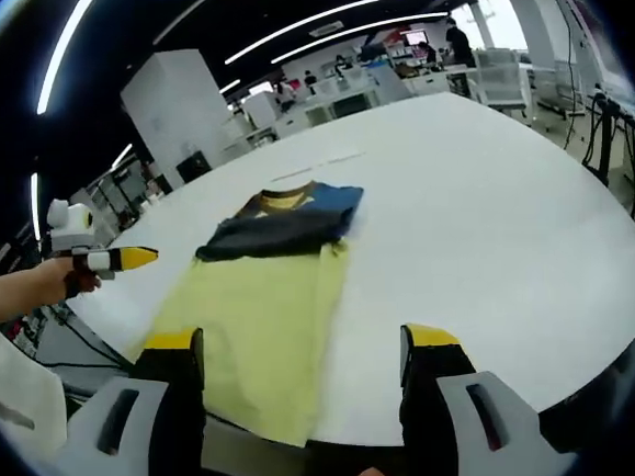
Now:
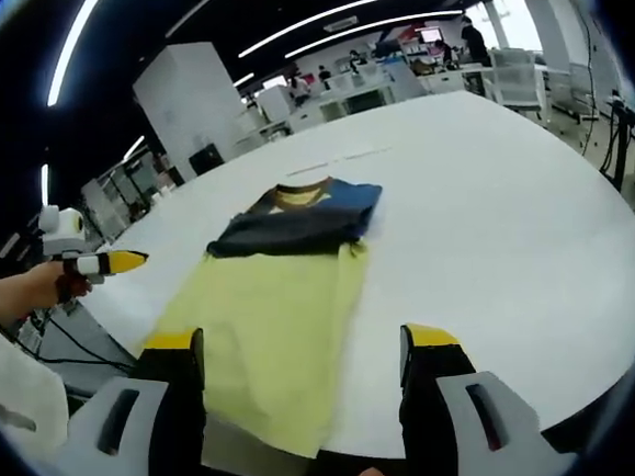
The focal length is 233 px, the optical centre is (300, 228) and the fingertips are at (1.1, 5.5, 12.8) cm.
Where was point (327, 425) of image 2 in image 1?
[313, 418]
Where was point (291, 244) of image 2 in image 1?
[276, 246]
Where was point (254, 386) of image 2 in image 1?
[245, 382]
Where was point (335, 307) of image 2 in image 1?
[317, 307]
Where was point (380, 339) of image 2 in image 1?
[362, 336]
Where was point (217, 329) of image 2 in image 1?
[208, 329]
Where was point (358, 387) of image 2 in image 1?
[341, 387]
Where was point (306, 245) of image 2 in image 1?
[291, 246]
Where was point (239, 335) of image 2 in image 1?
[230, 335]
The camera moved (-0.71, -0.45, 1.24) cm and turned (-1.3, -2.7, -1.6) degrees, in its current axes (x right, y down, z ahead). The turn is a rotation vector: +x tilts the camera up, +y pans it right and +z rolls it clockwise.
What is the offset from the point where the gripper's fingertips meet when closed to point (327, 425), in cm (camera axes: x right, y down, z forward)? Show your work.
Match in image 1: (313, 418)
Lens distortion: too large to triangulate
Estimated depth ≈ 13.0 cm
Right of the camera ≈ 2.0 cm
Down from the camera ≈ 15.2 cm
From the fingertips = (right, down, depth) - fingertips = (2.0, 15.2, 13.0) - (1.1, 5.5, 12.8) = (0.9, 9.7, 0.2) cm
If I closed now, would that point be between the fingertips? no
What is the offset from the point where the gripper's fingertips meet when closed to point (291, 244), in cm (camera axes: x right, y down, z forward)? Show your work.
Match in image 1: (276, 246)
Lens distortion: small
Corrected for the turn = (276, 246) rotated by (1.3, 2.7, 1.6) degrees = (287, 240)
Parallax in x = 287 - 291 = -4 px, too small to triangulate
Estimated depth ≈ 33.5 cm
Right of the camera = (x - centre x) * depth / focal length = (291 - 300) * 33.5 / 233 = -1.3 cm
Down from the camera = (y - centre y) * depth / focal length = (244 - 228) * 33.5 / 233 = 2.3 cm
From the fingertips = (right, down, depth) - fingertips = (-1.3, 2.3, 33.5) - (1.1, 5.5, 12.8) = (-2.4, -3.2, 20.7) cm
If I closed now, would that point be between the fingertips? no
